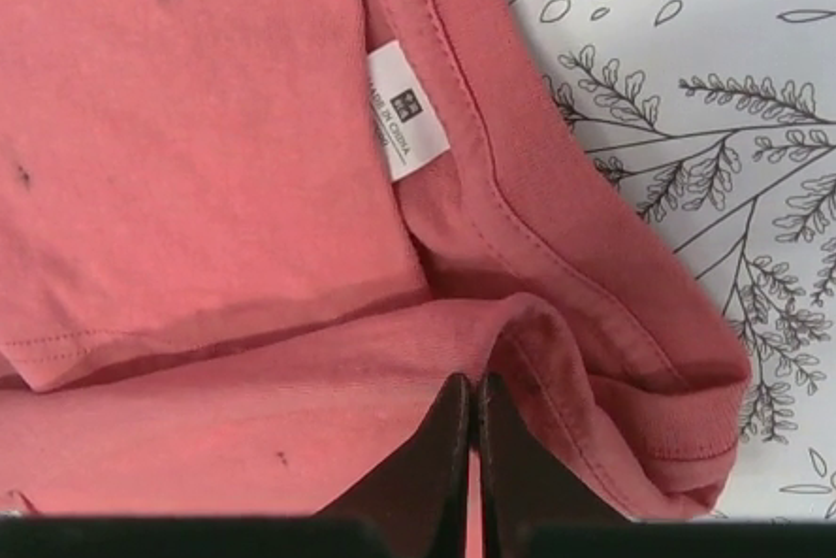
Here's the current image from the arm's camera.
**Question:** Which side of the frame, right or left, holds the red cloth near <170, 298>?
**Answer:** Left

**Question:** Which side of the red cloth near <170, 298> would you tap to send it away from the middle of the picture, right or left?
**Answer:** Right

